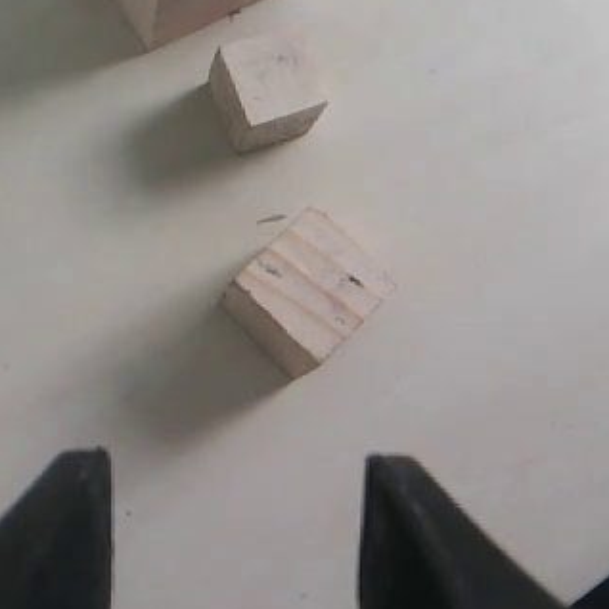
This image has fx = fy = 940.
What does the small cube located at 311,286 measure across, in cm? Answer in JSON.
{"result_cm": 6.0}
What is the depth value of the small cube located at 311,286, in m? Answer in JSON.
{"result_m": 0.382}
